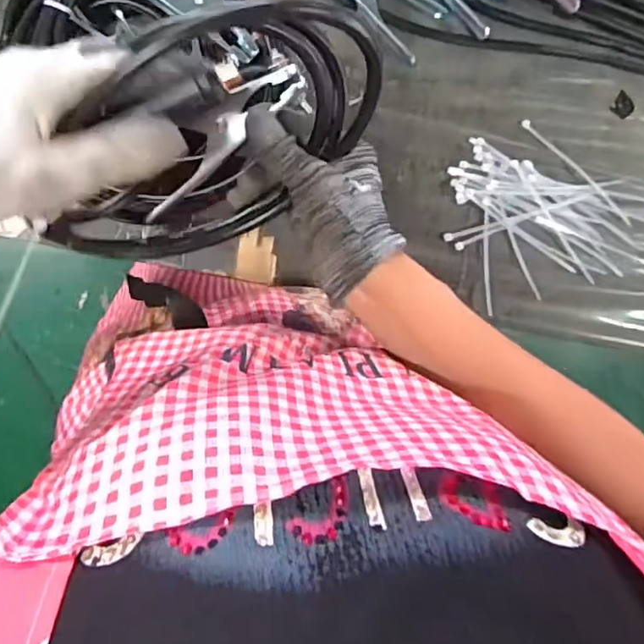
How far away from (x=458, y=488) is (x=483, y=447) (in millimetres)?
28

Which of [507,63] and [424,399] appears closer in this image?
[424,399]

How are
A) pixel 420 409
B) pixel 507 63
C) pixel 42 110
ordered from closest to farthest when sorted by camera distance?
pixel 42 110, pixel 420 409, pixel 507 63

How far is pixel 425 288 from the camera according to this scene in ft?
1.132

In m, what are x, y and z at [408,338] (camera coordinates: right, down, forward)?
(0.046, 0.003, 0.349)

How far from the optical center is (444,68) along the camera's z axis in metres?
0.523

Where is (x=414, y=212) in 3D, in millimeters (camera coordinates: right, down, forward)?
(83, -108, 545)

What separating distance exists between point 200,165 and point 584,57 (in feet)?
1.401

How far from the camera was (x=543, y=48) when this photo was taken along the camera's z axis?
1.786 feet

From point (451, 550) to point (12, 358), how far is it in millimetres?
1184

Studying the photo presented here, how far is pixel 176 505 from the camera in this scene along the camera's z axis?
226mm

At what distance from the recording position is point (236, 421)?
0.258 meters

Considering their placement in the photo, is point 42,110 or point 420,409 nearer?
point 42,110

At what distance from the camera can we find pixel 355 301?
1.149ft

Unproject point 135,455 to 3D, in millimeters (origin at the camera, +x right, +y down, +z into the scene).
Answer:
(-77, 50, 242)

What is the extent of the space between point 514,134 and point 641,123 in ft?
0.437

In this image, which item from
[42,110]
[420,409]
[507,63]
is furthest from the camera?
[507,63]

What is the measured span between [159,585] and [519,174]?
471mm

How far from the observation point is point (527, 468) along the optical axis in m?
0.259

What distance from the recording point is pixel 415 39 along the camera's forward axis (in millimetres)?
511

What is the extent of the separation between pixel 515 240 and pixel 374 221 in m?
0.284

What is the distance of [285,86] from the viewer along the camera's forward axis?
33.0 centimetres
